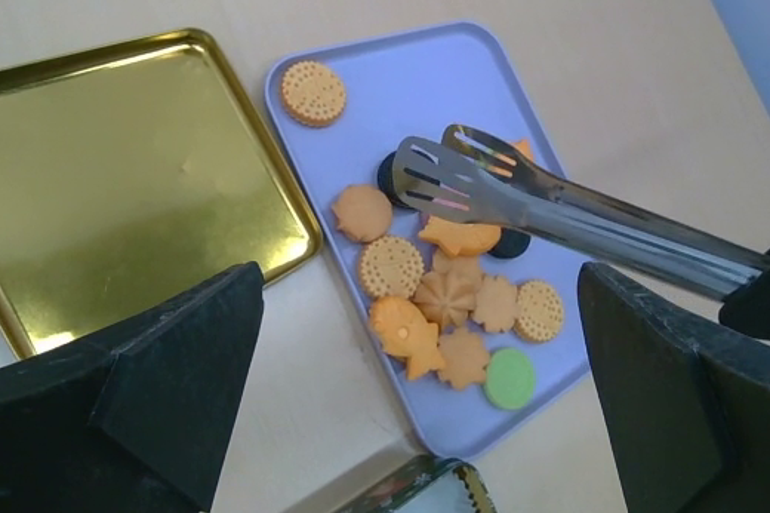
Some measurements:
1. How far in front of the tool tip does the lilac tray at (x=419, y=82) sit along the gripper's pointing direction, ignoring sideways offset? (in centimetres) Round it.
That'd be 29 cm.
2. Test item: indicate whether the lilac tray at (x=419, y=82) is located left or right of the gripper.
That's left.
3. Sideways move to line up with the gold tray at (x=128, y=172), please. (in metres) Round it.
Roughly 0.18 m to the left.
